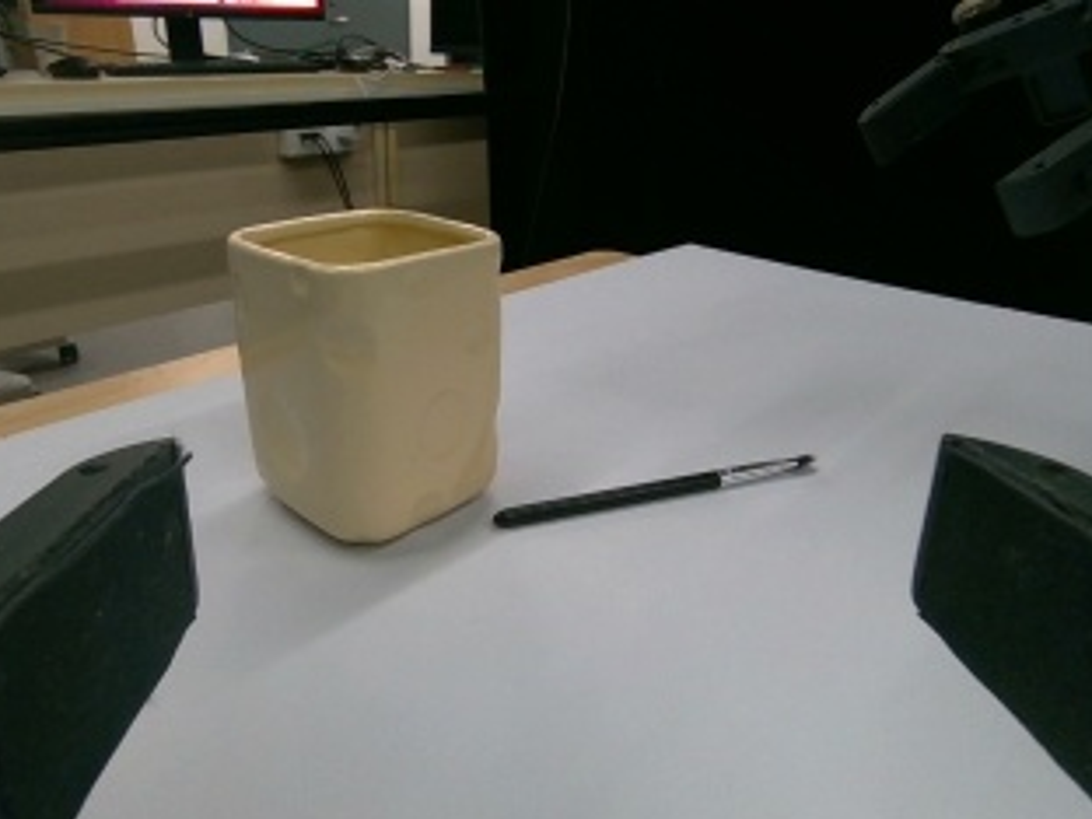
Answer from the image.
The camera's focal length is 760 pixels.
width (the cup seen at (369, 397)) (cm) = 9.7
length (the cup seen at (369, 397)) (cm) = 13.8
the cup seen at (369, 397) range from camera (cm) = 25.5
